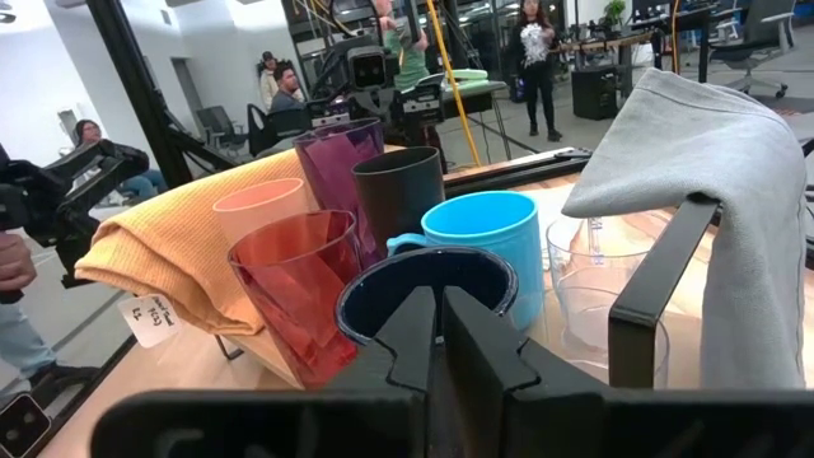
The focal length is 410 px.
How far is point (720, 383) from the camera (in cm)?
16.6
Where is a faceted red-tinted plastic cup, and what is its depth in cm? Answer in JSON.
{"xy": [277, 249], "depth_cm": 31.8}
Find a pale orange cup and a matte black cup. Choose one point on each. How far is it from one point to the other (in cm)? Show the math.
Pale orange cup: pixel (244, 215), depth ≈ 31.9 cm
Matte black cup: pixel (400, 177), depth ≈ 32.8 cm
Offset in the image plane ≈ 12.5 cm
Depth offset = 32.8 - 31.9 = 0.9 cm
Straight-line distance = sqrt(offset in the image plane^2 + depth offset^2) = sqrt(12.5^2 + 0.9^2) = 12.5 cm
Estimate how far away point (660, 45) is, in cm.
428.0
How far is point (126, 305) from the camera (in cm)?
34.7
